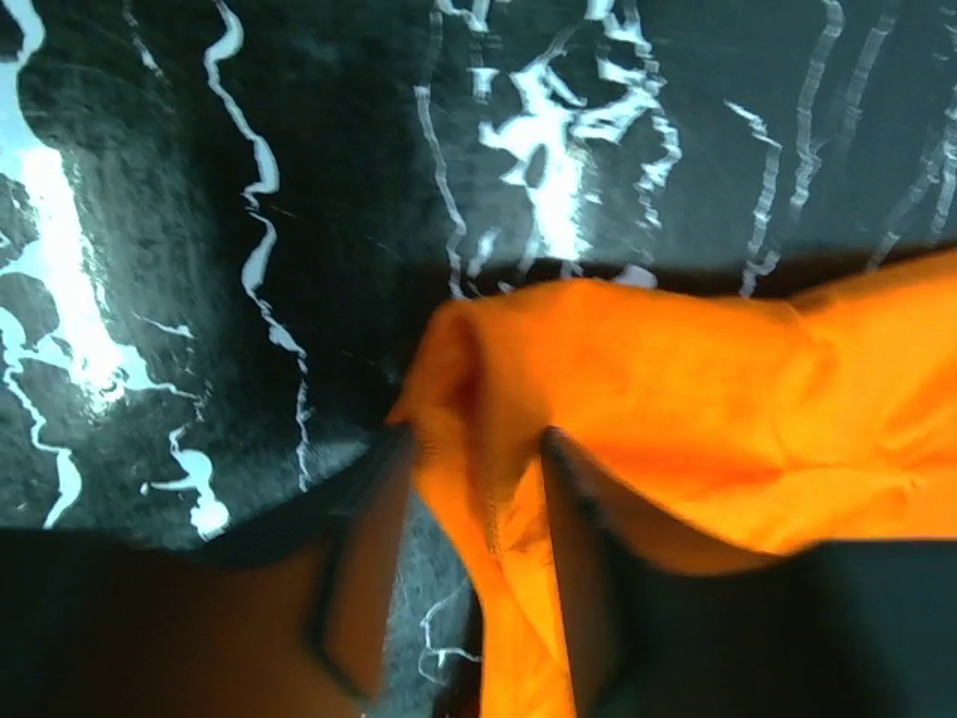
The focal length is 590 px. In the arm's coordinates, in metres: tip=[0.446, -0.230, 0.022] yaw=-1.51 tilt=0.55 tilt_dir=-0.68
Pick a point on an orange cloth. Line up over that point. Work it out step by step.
Orange cloth: at (785, 425)
Spot straight below the gripper: (473, 440)
Gap right in the picture: about 0.103 m
Gap up in the picture: about -0.014 m (measured parallel to the ground, though from here the point appears above the landing spot)
Picture right, in the arm's axes = (cos(yaw), sin(yaw)) = (cos(-1.51), sin(-1.51)) = (0.061, -0.998)
Picture up, in the arm's axes = (-sin(yaw), cos(yaw)) = (0.998, 0.061)
Move = gap right * picture right + gap up * picture up = 0.103 * (0.061, -0.998) + (-0.014) * (0.998, 0.061) = (-0.008, -0.104) m
Goal = tip + move = (0.446, -0.230) + (-0.008, -0.104) = (0.438, -0.334) m
Distance to move = sqrt((-0.008)^2 + (-0.104)^2) = 0.104 m
Lined up before moving (within 0.02 m)? 0.104 >= 0.02, so no
